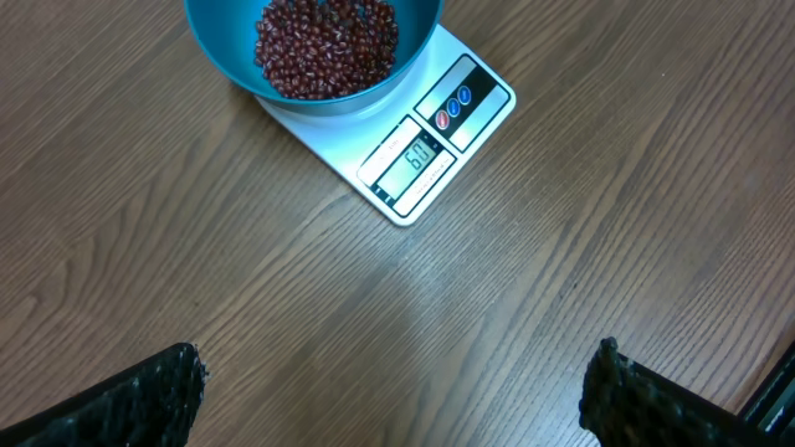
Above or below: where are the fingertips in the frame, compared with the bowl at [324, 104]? Below
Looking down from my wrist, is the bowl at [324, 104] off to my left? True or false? True
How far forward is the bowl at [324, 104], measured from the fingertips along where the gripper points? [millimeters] 188 mm
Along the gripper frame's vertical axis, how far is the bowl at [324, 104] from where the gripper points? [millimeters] Up 29 mm
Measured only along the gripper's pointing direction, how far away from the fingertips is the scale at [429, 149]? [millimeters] 254 mm
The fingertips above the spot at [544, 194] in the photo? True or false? False
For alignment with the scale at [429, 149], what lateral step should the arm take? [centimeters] Right 2.4 cm
